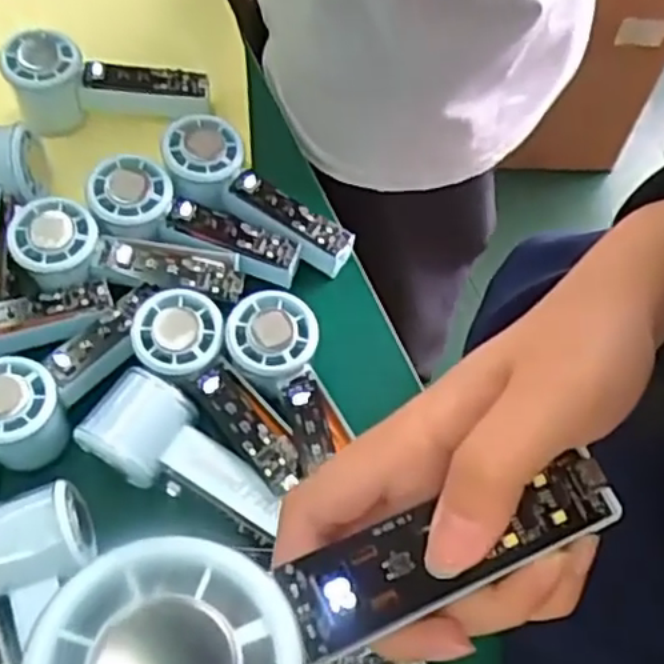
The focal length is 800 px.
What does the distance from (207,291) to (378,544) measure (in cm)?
36.8

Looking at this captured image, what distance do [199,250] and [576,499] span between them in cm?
39.6

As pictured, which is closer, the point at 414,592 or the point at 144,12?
the point at 414,592

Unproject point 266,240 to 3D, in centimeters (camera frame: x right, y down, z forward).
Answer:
(-4.6, -6.3, 56.3)

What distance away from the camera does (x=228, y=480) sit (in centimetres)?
50.0

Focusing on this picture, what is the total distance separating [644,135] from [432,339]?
2.162 ft

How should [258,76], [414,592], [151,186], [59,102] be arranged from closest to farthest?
[414,592] < [151,186] < [59,102] < [258,76]

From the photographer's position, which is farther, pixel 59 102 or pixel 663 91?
pixel 663 91

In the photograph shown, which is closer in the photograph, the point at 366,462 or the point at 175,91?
the point at 366,462

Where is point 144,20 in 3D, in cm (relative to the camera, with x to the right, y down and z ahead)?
(-16.2, -27.0, 71.6)

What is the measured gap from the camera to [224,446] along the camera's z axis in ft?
1.662

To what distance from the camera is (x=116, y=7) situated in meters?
0.718

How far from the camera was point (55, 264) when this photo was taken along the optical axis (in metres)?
0.536

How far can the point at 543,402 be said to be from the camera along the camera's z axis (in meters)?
0.195

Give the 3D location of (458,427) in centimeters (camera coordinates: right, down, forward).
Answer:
(3.4, 2.6, 21.1)

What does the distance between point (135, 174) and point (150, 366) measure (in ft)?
0.464

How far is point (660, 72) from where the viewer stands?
1.300 m

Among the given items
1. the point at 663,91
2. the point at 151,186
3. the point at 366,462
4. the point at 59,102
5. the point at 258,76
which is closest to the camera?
the point at 366,462

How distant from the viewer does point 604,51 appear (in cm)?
122.9

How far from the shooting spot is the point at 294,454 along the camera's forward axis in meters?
0.501

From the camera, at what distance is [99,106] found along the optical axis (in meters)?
0.635

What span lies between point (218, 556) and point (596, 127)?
136.4cm

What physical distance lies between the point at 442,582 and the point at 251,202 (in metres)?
0.420
